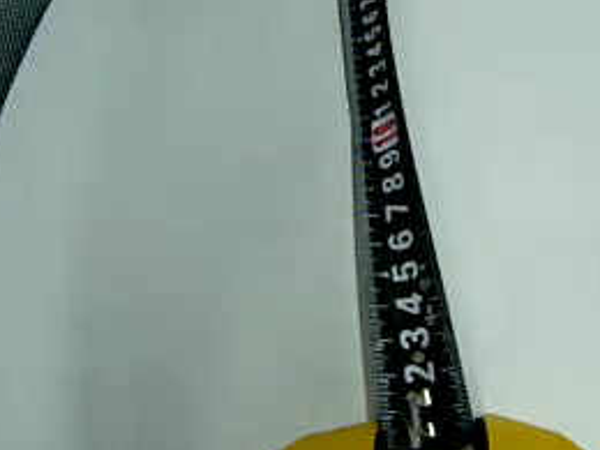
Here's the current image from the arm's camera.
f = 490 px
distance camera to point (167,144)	18.9 cm
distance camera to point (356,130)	17.0 cm
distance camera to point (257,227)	16.6 cm
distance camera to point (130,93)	20.6 cm
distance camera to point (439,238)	15.0 cm
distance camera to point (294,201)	16.7 cm
